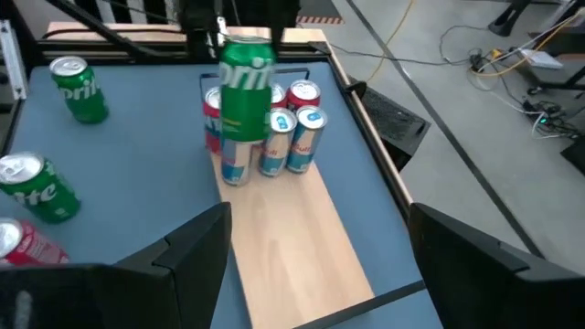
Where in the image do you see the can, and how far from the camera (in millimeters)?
[247,87], 347 millimeters

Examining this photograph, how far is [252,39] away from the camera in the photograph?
33.8 cm

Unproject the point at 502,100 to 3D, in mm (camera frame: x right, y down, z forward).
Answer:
(1803, -579, 2562)

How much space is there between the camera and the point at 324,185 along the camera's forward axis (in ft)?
1.894

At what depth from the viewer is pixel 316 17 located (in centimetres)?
278.2

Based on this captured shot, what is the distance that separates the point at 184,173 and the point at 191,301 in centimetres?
54.5

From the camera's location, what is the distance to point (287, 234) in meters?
0.505

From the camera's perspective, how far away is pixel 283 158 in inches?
20.72

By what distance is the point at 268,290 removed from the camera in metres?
0.446

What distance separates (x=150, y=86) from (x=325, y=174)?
1.525ft

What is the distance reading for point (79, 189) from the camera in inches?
20.52

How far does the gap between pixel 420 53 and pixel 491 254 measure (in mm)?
3125

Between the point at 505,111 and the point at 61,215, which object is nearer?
the point at 61,215

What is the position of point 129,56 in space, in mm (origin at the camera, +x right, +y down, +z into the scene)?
(-418, -274, 730)

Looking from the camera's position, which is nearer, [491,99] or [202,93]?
[202,93]

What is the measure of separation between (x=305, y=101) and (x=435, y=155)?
173.4 centimetres

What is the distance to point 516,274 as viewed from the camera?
58 millimetres

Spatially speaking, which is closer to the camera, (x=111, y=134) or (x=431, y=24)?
(x=111, y=134)
